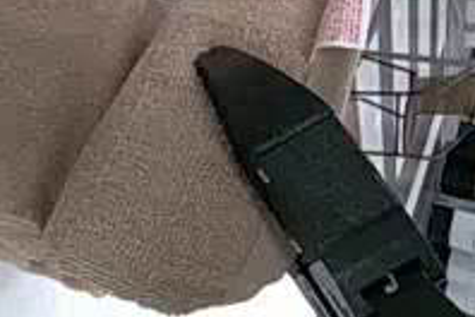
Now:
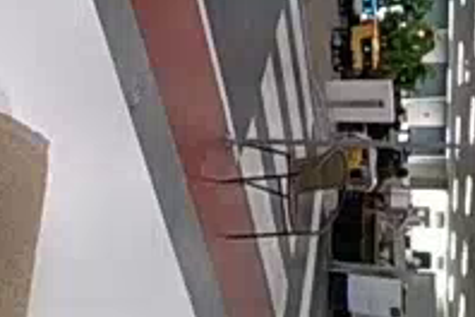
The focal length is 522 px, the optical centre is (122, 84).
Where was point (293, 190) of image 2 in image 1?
[412, 110]
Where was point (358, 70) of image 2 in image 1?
out of view
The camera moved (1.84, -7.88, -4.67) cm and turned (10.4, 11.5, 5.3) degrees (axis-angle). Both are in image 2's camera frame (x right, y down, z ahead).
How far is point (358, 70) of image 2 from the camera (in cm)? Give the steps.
Same point in image 1: out of view, so can't triangulate
Depth ≈ 901.4 cm
